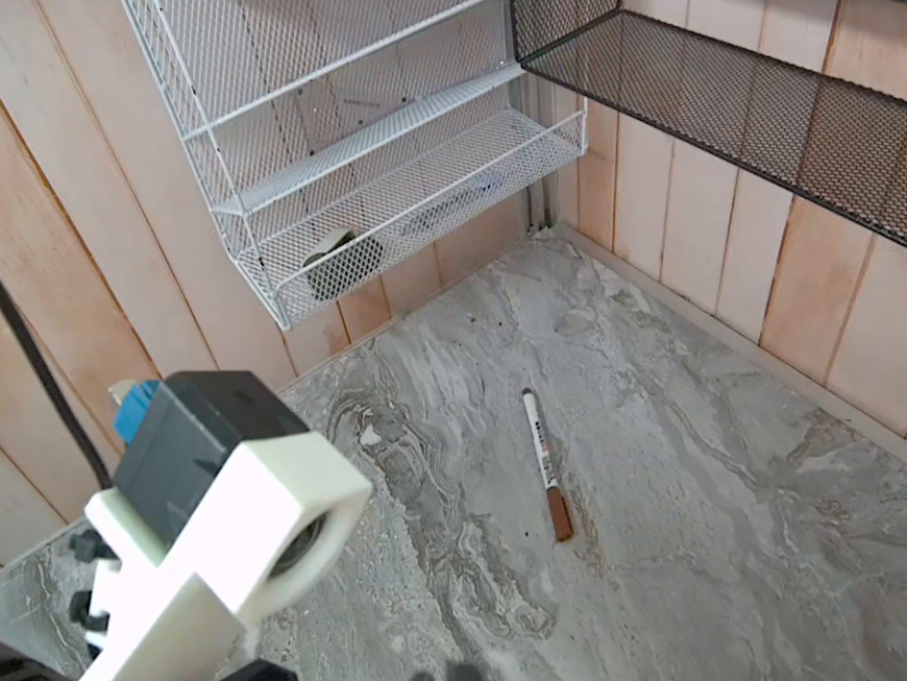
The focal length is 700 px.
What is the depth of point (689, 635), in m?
0.47
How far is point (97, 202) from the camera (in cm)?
54.5
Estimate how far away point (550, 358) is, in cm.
67.2
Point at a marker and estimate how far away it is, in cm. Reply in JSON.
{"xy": [556, 500], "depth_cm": 56.0}
